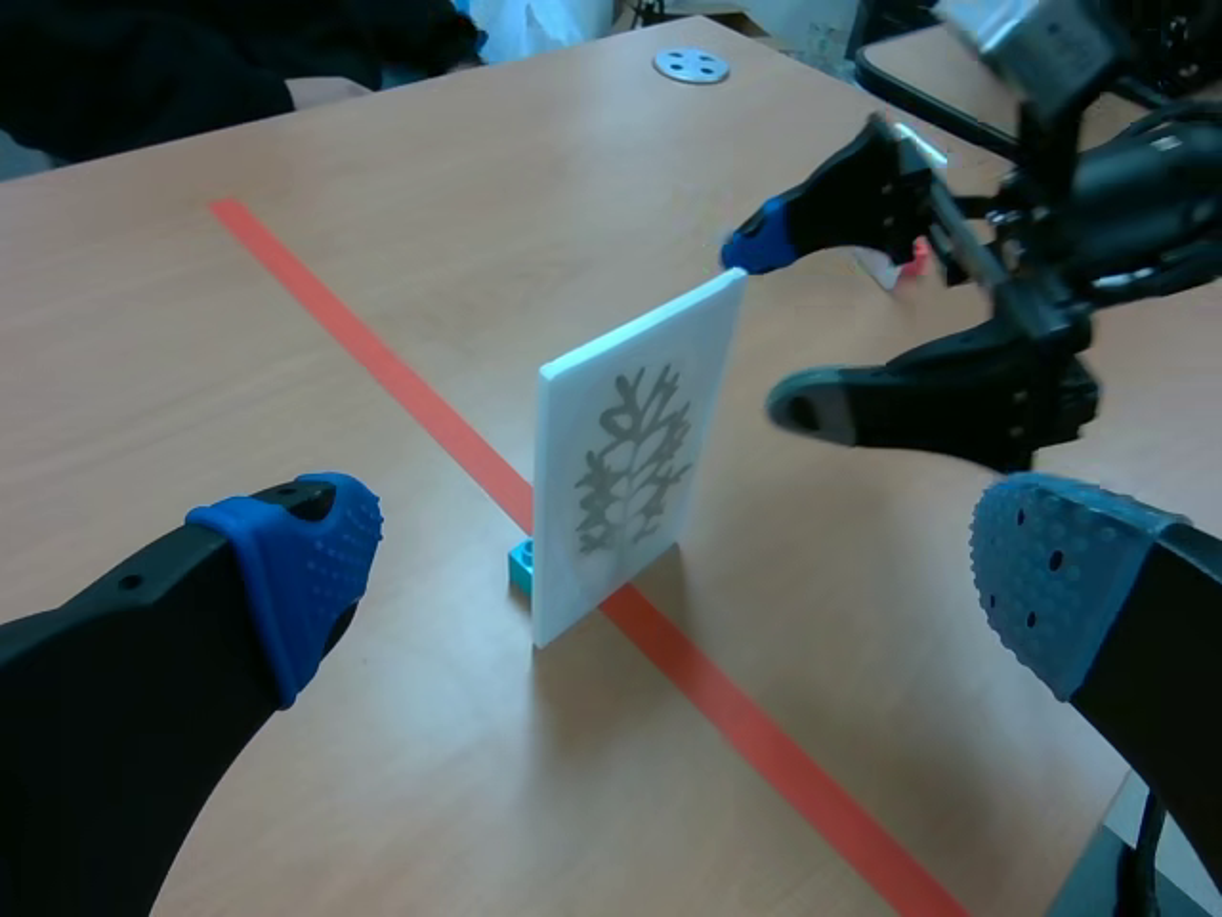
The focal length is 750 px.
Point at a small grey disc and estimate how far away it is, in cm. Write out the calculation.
Location: (690, 65)
Opposite edges: (653, 65), (728, 65)
Span in pixels = 728 − 653 = 75 px
Real span ≈ 7.0 cm
Distance from the camera = focal length × real span / span in pixels = 750 × 7.0 / 75 = 70.0 cm
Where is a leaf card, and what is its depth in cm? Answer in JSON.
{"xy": [625, 400], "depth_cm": 23.9}
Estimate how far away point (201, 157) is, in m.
0.495
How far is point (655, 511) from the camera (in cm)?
30.9
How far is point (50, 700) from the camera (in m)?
0.062
